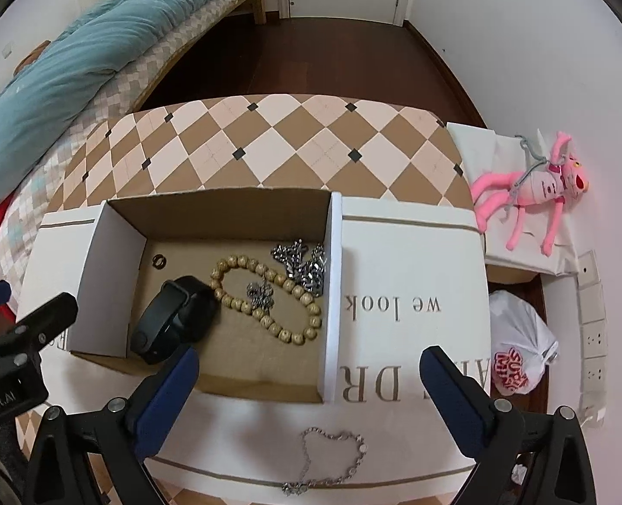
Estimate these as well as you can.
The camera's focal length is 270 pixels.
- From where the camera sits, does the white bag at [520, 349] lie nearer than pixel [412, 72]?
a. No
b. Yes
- b.
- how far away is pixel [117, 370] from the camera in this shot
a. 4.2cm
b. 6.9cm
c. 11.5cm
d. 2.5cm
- c.
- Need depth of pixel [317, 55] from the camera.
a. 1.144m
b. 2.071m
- a.
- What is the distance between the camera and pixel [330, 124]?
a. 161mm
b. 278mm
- b.
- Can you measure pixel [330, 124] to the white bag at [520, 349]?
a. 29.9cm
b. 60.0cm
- b.
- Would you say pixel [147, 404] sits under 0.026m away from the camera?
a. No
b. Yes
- a.
